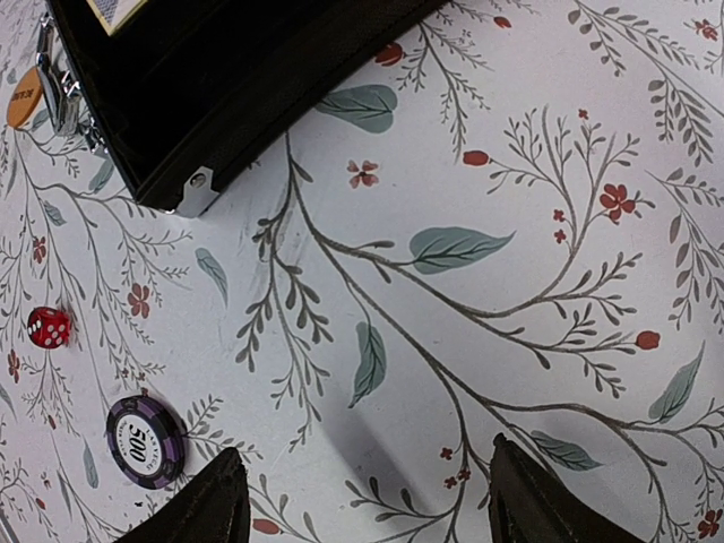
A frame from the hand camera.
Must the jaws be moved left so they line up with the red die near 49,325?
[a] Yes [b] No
[a] Yes
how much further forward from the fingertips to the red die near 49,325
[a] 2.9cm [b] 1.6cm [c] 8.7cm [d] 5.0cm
[d] 5.0cm
